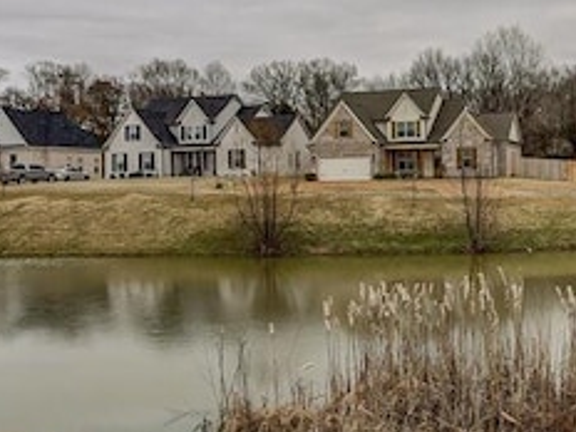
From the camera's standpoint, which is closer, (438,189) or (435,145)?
(438,189)

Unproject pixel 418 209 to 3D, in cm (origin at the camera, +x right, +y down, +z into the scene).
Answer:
(617, -29, 3865)

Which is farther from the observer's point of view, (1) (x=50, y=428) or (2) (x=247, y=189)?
(2) (x=247, y=189)

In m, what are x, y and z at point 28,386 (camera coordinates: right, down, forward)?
(-4.17, 2.79, 14.76)

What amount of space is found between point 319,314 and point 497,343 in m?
10.7

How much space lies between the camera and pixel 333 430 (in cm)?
1043

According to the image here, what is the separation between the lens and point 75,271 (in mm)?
32201

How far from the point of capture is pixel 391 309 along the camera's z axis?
11.0 metres

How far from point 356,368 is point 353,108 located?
48813 millimetres

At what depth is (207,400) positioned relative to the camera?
1300 centimetres

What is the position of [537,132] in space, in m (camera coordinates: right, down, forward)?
(22.63, -7.53, 72.96)

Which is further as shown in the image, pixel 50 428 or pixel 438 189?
pixel 438 189

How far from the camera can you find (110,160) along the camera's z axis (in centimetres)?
6731

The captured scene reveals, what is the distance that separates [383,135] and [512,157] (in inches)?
367

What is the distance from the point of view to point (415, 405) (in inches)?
404

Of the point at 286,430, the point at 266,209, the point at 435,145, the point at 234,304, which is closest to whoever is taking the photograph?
the point at 286,430

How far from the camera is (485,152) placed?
180 feet

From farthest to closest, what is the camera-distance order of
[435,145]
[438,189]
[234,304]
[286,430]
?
[435,145], [438,189], [234,304], [286,430]

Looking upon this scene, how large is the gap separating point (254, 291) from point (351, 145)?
3378 cm

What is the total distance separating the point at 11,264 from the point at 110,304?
1285 cm

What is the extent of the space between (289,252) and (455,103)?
27734 millimetres

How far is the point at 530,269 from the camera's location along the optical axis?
2832 centimetres

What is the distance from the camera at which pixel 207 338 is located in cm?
1787
